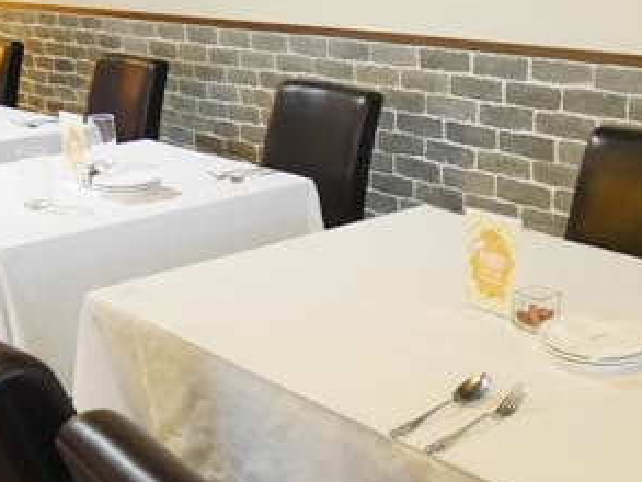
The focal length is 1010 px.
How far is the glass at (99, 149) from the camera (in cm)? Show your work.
Edge pixels: (99, 113), (102, 172)
Physical size ~ 14.0 cm
Size in pixels = sqrt((102 - 99)**2 + (172 - 113)**2) = 59 px
Depth = focal length * physical size / size in pixels = 1010 * 14.0 / 59 = 239.7 cm
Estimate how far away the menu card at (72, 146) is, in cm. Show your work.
Edge pixels: (70, 112), (76, 179)
Physical size ~ 16.0 cm
Size in pixels = sqrt((76 - 70)**2 + (179 - 112)**2) = 67 px
Depth = focal length * physical size / size in pixels = 1010 * 16.0 / 67 = 241.2 cm
